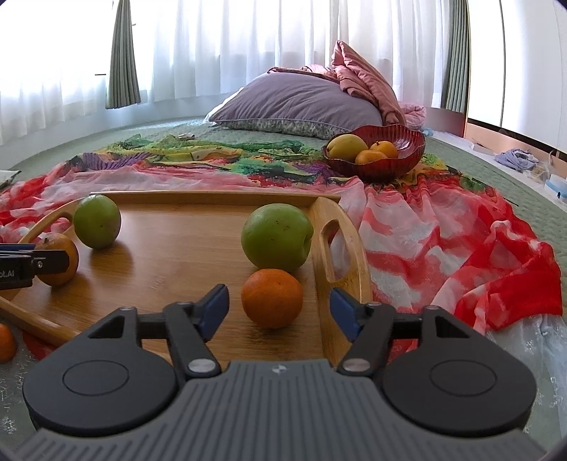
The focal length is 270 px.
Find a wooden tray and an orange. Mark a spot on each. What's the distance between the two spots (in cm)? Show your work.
Wooden tray: at (176, 247), depth ≈ 24.8 cm
Orange: at (272, 296), depth ≈ 15.8 cm
Offset across the image ≈ 10.1 cm
Depth offset = 24.8 − 15.8 = 9.0 cm
Distance = √(offset across the image² + depth offset²) = √(10.1² + 9.0²) = 13.5 cm
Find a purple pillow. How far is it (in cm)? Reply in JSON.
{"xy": [286, 103], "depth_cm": 86.8}
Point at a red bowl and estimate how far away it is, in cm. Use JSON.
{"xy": [408, 141], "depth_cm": 48.4}
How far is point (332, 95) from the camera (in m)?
0.844
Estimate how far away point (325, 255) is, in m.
0.231
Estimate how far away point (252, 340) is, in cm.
16.0
